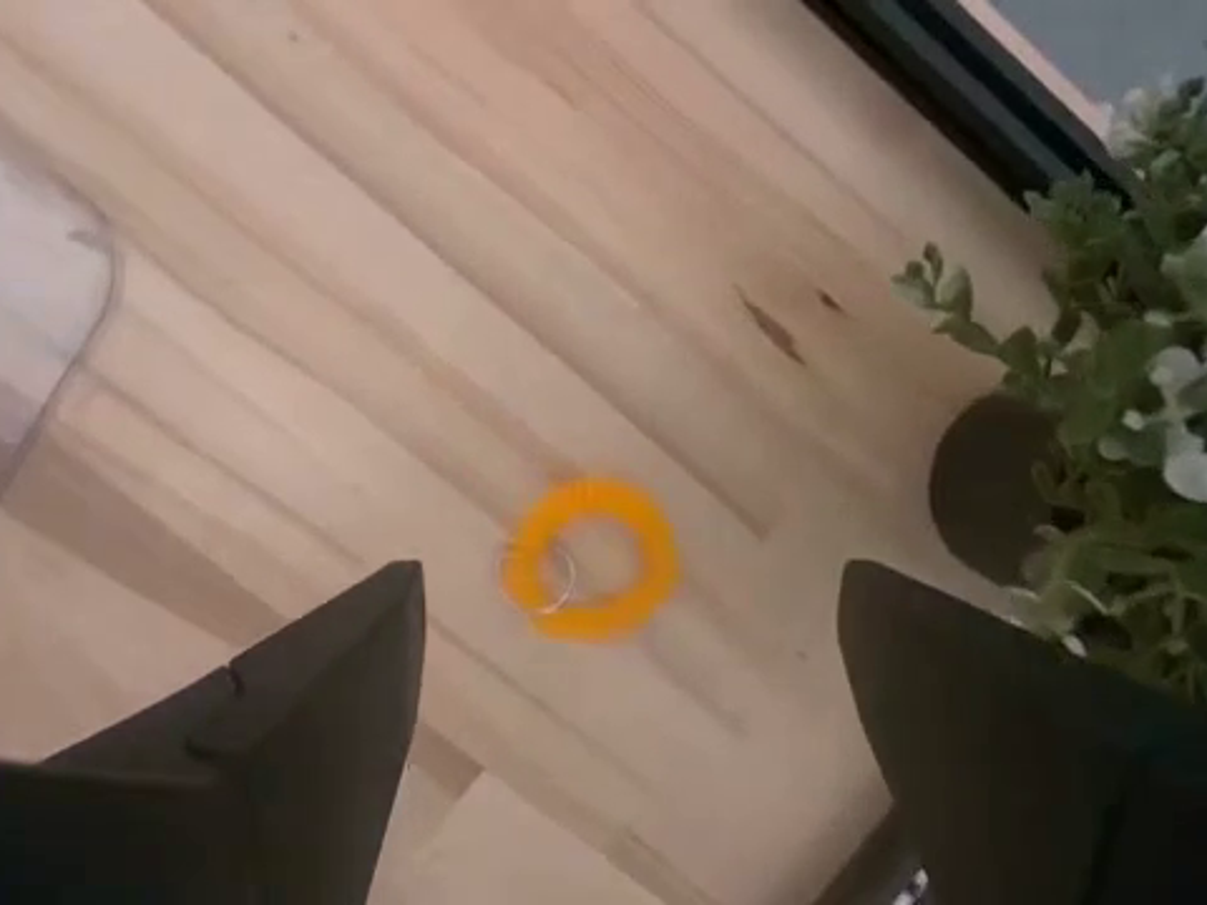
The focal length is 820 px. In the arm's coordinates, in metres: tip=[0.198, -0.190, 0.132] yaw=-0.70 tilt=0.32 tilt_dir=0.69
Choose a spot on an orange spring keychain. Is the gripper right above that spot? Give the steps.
Orange spring keychain: at (589, 559)
Going straight down, the gripper lands at: (566, 499)
Offset right in the image ≈ 0.007 m
Offset up in the image ≈ -0.019 m
Image right, in the arm's axes = (cos(yaw), sin(yaw)) = (cos(-0.70), sin(-0.70)) = (0.765, -0.644)
Image up, in the arm's axes = (-sin(yaw), cos(yaw)) = (0.644, 0.765)
Move = offset right × image right + offset up × image up = 0.007 × (0.765, -0.644) + (-0.019) × (0.644, 0.765) = (-0.007, -0.019) m
New position = tip + move = (0.198, -0.190) + (-0.007, -0.019) = (0.191, -0.209) m
Distance to move = √((-0.007)² + (-0.019)²) = 0.02025 m
Lined up (within 0.02 m)? 0.02025 ≥ 0.02, so no
